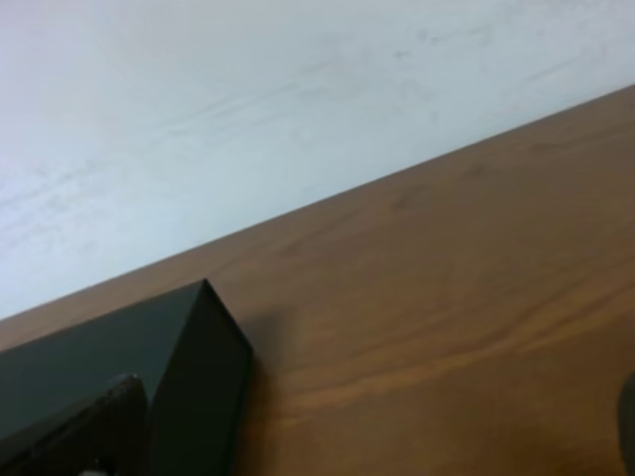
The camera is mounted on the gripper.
When the spot at pixel (394,346) and the spot at pixel (529,68) are compared by distance to the camera, the closer is the spot at pixel (394,346).
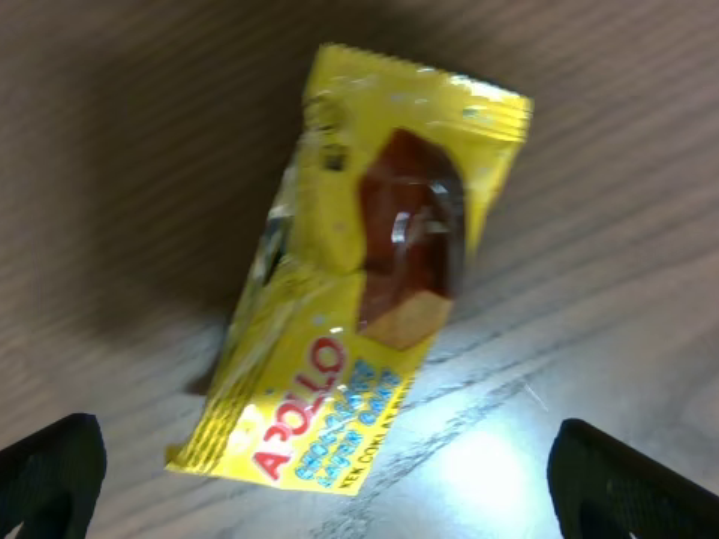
When the spot at pixel (318,421) and the spot at pixel (565,367) are compared by distance to the camera, the closer is the spot at pixel (318,421).
